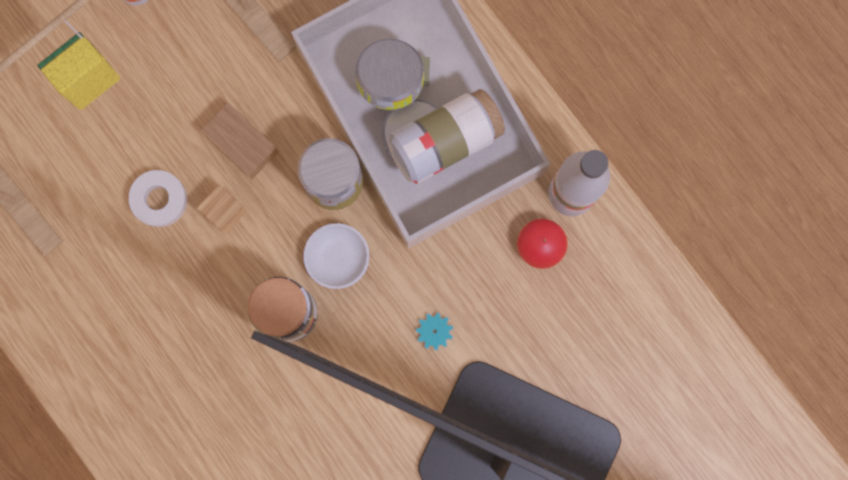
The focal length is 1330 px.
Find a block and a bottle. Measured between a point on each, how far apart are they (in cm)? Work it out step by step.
Block: at (240, 141), depth ≈ 167.9 cm
Bottle: at (579, 182), depth ≈ 153.0 cm
Gap in the image plane ≈ 41.5 cm
Depth gap = 167.9 − 153.0 = 14.9 cm
Total distance = √(gap in the image plane² + depth gap²) = √(41.5² + 14.9²) = 44.1 cm
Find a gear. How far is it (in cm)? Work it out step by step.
Pixel: (429, 333)
Edges: (419, 328), (451, 335)
Span in the image = √((451 − 419)² + (335 − 328)²) = 33 px
Real span ≈ 4.0 cm
Depth = focal length × real span ÷ span in the image = 1330 × 4.0 ÷ 33 = 161.2 cm
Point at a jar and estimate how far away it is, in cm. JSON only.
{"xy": [282, 309], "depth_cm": 154.3}
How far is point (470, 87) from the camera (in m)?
1.717
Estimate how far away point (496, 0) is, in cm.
256.5
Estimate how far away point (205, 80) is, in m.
1.720
